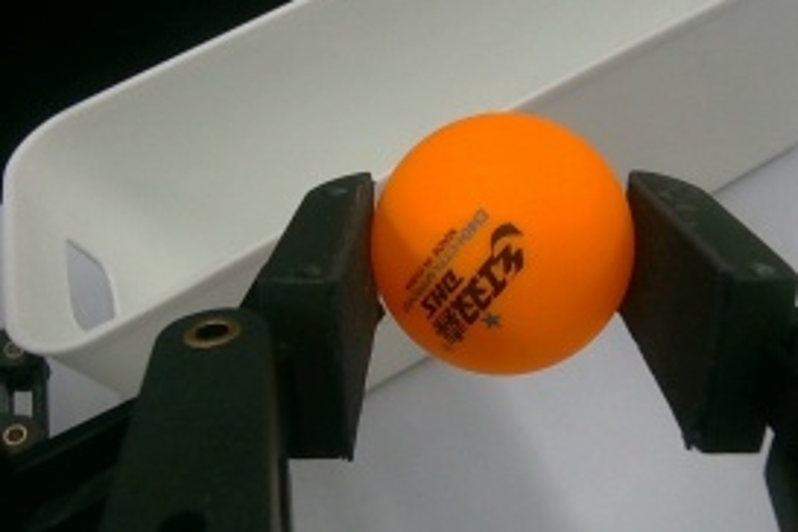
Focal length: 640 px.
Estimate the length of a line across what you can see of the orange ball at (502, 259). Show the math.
Physical span ≈ 4.0 cm
Edge pixels: (502, 112), (502, 372)
Apparent span = 372 - 112 = 260 px
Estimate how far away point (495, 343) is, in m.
0.092
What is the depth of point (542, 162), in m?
0.092
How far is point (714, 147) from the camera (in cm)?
21.8
